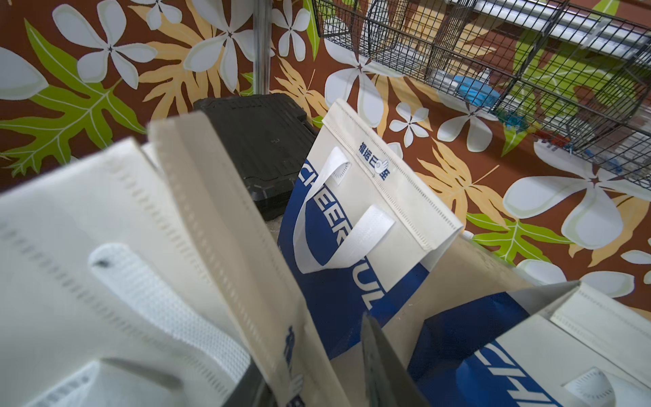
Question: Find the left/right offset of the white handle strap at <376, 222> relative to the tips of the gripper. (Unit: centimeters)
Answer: right by 4.6

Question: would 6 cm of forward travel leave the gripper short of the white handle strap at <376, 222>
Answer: Yes

